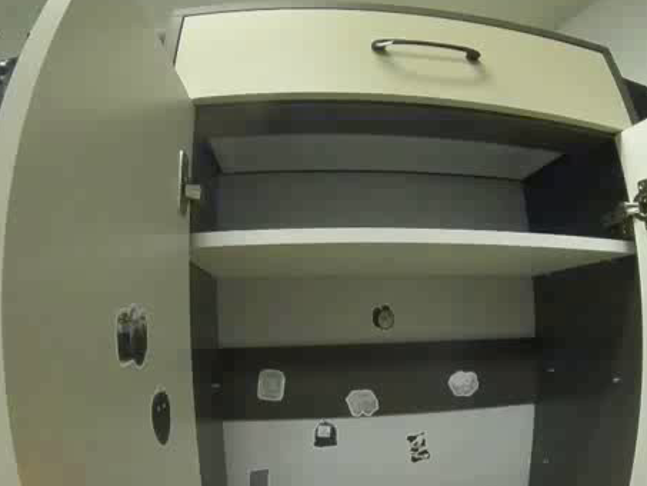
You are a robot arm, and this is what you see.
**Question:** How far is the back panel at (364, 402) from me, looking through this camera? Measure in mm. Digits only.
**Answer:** 625

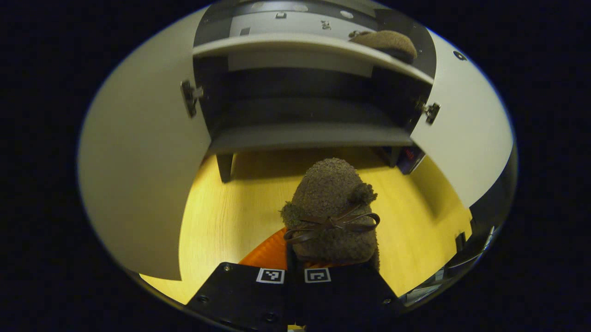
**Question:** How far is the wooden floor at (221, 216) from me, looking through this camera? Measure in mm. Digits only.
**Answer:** 266

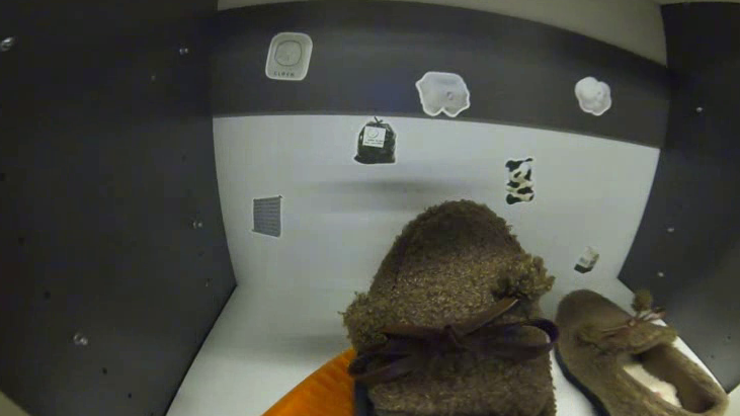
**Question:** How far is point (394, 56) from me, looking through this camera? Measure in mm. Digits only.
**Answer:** 238

